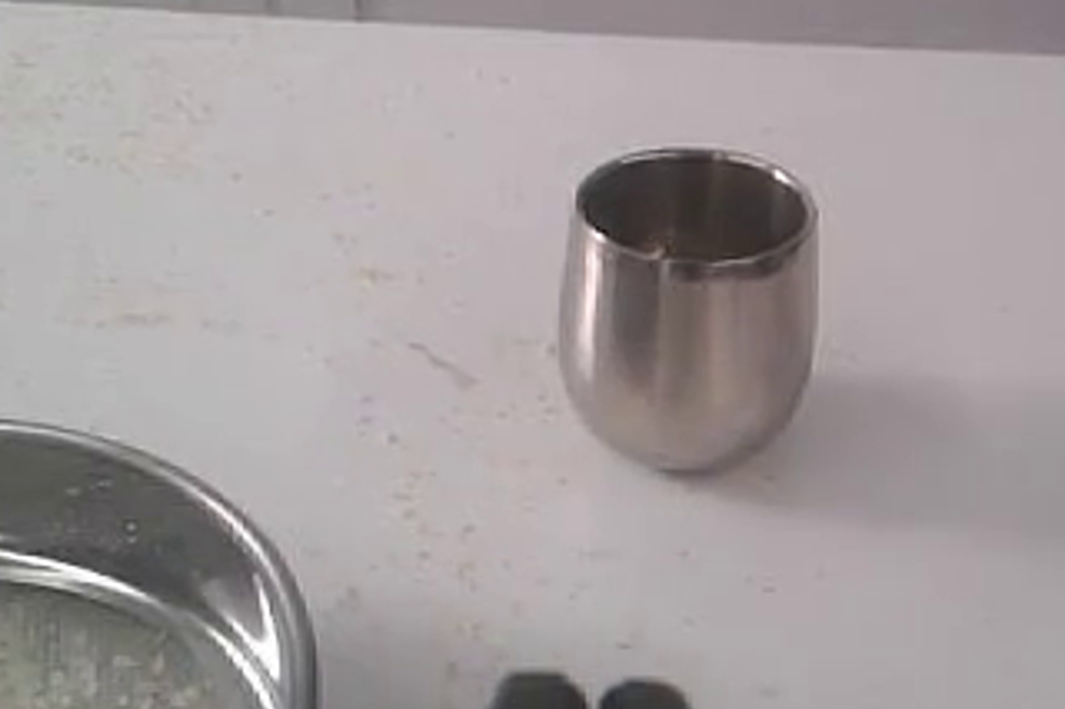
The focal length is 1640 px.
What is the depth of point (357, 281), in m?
0.562
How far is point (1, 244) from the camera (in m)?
0.576
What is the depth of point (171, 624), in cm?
41.3
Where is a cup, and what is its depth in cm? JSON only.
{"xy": [687, 301], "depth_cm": 43.6}
